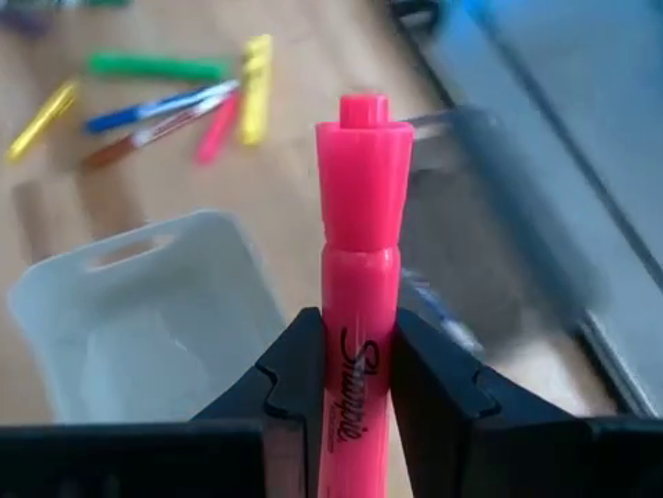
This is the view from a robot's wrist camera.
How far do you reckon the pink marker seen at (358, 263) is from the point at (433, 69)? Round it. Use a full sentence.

Taking depth into account, the pink marker seen at (358, 263) and the point at (433, 69) are 19 in apart.

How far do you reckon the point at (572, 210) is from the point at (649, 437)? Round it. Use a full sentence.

Taking depth into account, the point at (572, 210) and the point at (649, 437) are 65 in apart.

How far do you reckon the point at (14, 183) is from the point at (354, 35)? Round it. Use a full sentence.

Taking depth into account, the point at (14, 183) and the point at (354, 35) are 15 in apart.

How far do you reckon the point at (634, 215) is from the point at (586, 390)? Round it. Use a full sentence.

Taking depth into account, the point at (634, 215) and the point at (586, 390) are 56 in apart.

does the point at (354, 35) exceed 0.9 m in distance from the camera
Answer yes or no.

no

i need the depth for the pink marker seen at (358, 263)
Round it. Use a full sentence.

Measured from the camera, the pink marker seen at (358, 263) is 4 in away.

